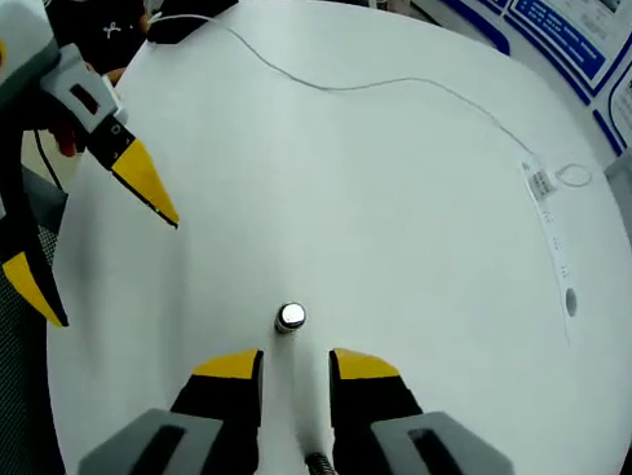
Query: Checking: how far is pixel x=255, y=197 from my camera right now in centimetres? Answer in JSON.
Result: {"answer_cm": 22.3}
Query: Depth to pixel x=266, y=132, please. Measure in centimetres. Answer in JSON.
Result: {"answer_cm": 25.3}
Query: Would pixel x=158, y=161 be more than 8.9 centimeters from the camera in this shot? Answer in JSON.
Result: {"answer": true}
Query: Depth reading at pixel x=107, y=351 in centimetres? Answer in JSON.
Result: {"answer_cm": 15.2}
